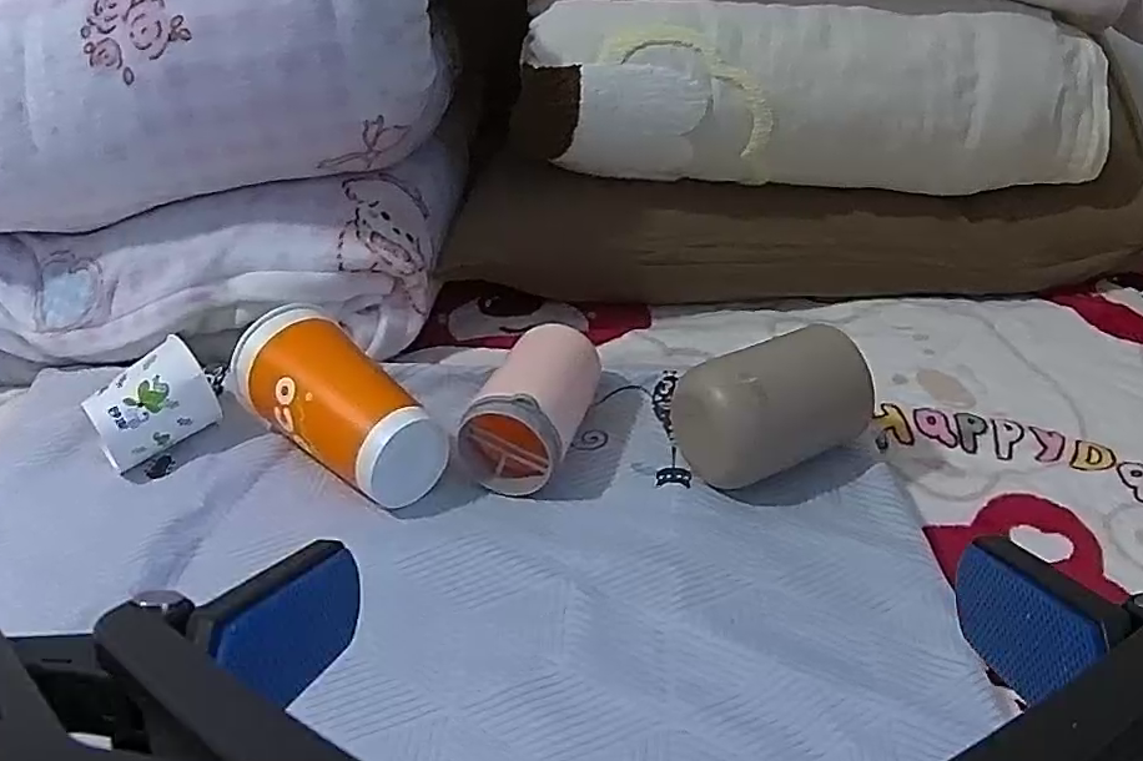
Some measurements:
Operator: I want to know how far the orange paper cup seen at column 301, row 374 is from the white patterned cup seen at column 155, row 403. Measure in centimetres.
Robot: 10.7 centimetres
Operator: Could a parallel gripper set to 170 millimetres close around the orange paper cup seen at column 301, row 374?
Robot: yes
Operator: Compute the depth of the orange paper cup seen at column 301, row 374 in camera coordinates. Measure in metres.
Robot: 0.521 metres
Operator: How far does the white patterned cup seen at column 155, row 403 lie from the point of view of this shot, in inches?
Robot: 20.6 inches
